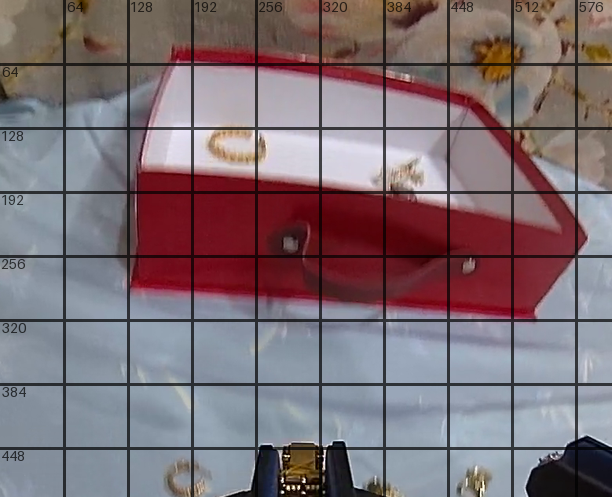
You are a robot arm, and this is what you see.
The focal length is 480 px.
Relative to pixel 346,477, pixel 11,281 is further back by 7.2 inches.
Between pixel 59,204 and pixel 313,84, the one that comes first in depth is pixel 59,204.
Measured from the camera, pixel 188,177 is 10.3 inches away.
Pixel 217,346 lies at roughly 10.7 inches from the camera.
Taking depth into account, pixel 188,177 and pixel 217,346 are 3.9 inches apart.
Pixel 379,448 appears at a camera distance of 9.3 inches.
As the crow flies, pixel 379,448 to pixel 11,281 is 10.0 inches.
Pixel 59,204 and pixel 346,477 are 13.5 inches apart.
